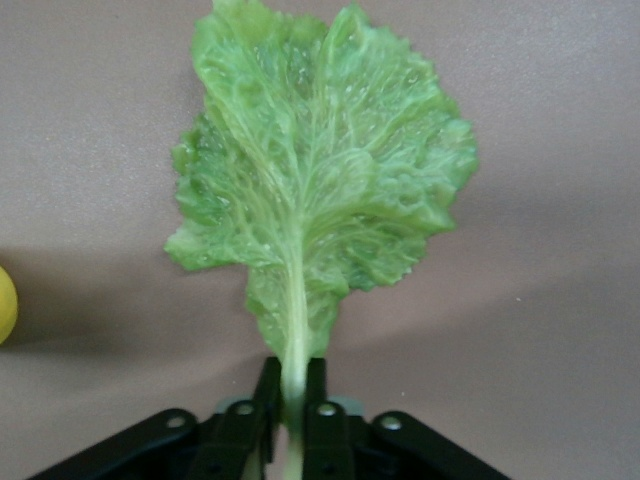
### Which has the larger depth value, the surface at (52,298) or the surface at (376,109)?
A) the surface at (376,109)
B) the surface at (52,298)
B) the surface at (52,298)

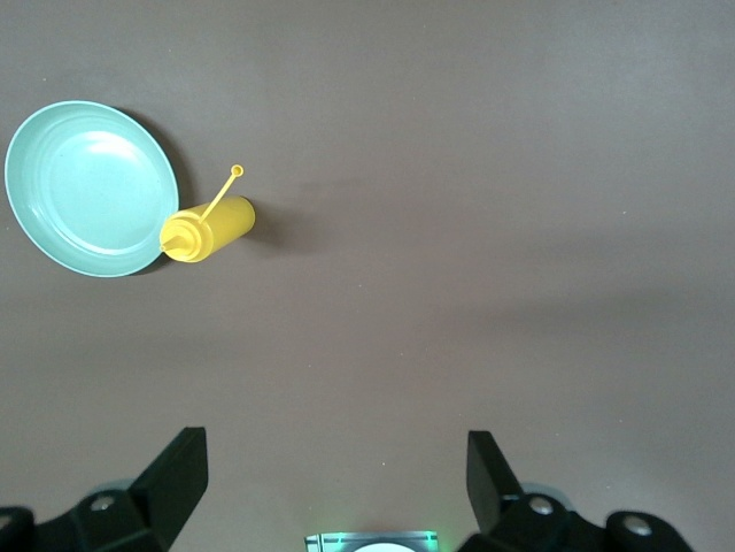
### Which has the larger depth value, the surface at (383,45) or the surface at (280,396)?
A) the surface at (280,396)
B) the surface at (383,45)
A) the surface at (280,396)

